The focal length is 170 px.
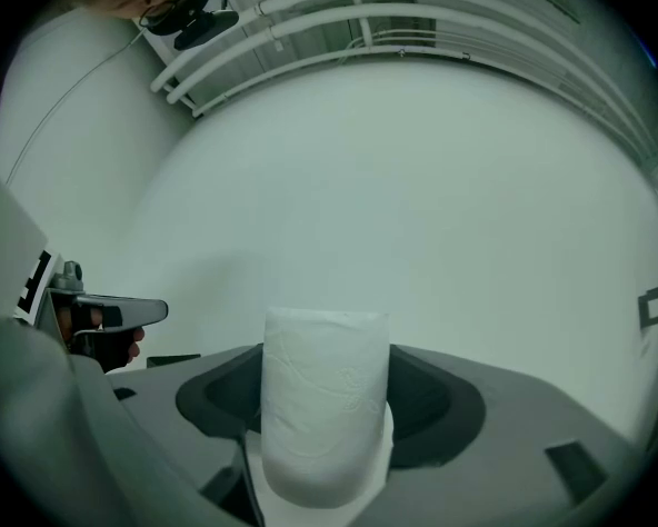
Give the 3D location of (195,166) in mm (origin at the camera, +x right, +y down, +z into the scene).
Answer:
(-568, -414, 532)

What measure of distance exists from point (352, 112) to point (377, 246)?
466 millimetres

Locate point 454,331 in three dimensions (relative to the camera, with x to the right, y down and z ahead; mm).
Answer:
(164, 90, 184)

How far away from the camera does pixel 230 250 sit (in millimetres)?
305

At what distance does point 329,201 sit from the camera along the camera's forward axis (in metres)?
0.294

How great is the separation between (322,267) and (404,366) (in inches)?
7.68

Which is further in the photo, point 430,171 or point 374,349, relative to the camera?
point 430,171

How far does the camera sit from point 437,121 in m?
0.336

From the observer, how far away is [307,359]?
0.235 feet

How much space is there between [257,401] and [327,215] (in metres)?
0.268

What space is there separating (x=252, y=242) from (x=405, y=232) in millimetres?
267

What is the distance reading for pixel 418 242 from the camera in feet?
0.771

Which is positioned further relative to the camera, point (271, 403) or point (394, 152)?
point (394, 152)

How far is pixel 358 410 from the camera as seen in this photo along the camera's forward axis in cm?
6.4

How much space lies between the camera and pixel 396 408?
0.221 ft

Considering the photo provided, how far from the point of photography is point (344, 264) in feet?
0.812

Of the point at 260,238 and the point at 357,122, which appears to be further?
the point at 357,122

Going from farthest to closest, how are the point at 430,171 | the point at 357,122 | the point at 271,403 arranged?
the point at 357,122
the point at 430,171
the point at 271,403

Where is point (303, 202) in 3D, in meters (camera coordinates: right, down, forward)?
(-0.047, -0.116, 0.306)

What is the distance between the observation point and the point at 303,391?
0.218 feet

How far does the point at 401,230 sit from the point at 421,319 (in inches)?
5.23

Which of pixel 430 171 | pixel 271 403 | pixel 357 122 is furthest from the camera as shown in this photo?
pixel 357 122

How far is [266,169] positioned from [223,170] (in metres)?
0.191
